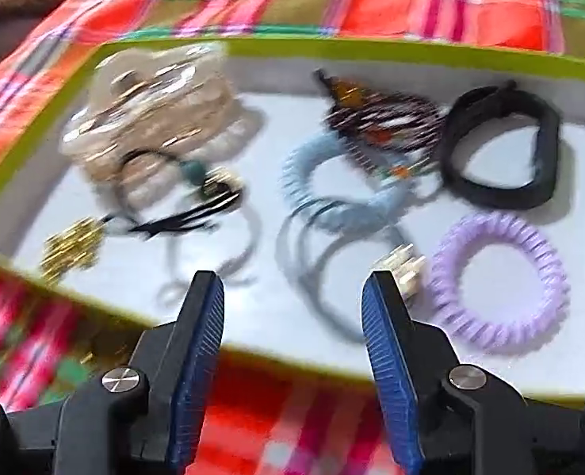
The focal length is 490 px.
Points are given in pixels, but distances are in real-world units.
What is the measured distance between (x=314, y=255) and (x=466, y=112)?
9.2cm

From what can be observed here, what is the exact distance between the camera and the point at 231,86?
25.1cm

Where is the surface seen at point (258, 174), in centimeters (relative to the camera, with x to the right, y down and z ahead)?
(-1.6, -2.8, 22.1)

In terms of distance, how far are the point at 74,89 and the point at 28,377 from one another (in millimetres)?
162

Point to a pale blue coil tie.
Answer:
(339,178)

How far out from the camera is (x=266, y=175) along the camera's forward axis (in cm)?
21.9

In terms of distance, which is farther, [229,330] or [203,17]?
[203,17]

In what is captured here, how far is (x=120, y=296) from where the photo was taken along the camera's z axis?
0.196 meters

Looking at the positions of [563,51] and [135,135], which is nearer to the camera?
[135,135]

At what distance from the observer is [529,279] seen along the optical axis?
16.7cm

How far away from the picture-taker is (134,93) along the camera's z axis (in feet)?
0.758

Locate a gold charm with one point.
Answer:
[399,266]

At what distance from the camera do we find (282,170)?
0.218m

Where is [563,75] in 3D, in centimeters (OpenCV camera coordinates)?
(12.6, -7.0, 19.1)

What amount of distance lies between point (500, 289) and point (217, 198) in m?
0.121

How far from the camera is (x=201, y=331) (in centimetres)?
9.9

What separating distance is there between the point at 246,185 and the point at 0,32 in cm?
42.7

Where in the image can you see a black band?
(502, 139)

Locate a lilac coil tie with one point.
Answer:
[498, 279]

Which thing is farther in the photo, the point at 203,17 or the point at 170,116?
the point at 203,17

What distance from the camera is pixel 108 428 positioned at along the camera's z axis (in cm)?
6.9
